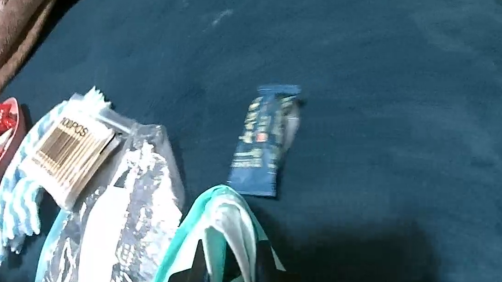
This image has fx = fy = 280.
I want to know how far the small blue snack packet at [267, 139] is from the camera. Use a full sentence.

From where the picture was taken, the small blue snack packet at [267, 139] is about 16.9 cm away.

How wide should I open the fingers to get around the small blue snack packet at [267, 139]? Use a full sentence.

In reality, the small blue snack packet at [267, 139] is 3.3 cm wide.

